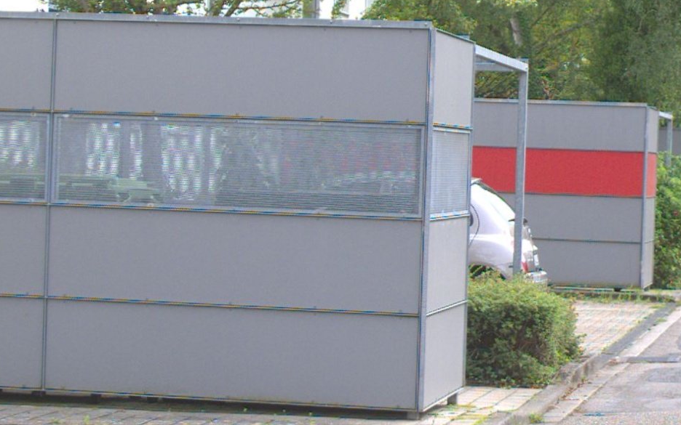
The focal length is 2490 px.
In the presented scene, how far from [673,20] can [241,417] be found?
3249 cm

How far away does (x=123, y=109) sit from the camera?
14.6 meters

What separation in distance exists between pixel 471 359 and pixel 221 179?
2.10 meters

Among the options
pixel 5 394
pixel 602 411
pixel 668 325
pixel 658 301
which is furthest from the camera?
pixel 658 301

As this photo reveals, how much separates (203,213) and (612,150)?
16.1 metres

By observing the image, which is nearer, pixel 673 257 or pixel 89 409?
pixel 89 409

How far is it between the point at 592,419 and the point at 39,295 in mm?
3578

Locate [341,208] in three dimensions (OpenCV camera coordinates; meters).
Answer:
(0.00, -0.02, 14.39)

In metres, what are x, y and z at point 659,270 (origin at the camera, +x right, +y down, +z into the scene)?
(3.84, 0.70, 29.96)

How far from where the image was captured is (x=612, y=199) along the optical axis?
30.1m

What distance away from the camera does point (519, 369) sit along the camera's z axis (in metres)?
17.5

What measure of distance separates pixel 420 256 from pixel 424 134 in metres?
0.69

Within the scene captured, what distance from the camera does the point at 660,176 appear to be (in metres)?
30.0

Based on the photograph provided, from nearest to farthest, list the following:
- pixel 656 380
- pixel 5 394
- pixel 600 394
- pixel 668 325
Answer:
pixel 5 394
pixel 600 394
pixel 656 380
pixel 668 325

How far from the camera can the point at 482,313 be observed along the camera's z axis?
17.5 meters

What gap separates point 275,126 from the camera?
1444cm

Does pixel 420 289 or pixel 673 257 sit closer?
pixel 420 289

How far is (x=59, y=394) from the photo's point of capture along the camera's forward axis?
1526 centimetres

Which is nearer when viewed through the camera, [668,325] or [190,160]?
[190,160]

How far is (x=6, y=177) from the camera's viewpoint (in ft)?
48.8

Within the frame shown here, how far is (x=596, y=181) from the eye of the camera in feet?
98.8

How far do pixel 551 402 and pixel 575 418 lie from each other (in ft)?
1.99

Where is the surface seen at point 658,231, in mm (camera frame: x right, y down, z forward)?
(3822, 223, 29973)
